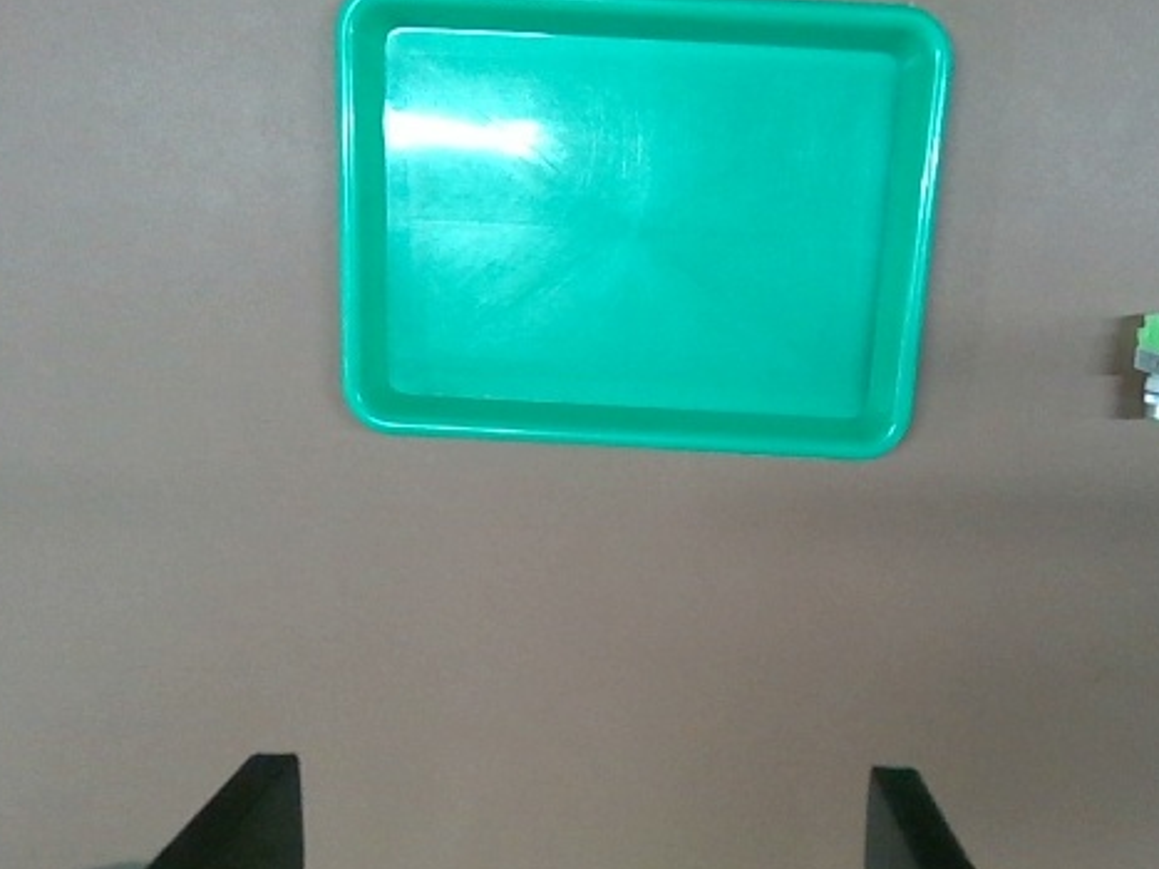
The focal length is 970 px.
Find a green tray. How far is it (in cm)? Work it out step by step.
Pixel: (634, 217)
Opposite edges: (344, 204), (929, 234)
Span in the image = sqrt((929 - 344)^2 + (234 - 204)^2) = 586 px
Real span: about 33.3 cm
Distance = focal length * real span / span in the image = 970 * 33.3 / 586 = 55.1 cm
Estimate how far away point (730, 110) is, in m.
0.551
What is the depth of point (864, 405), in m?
0.590
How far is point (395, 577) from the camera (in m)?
0.622
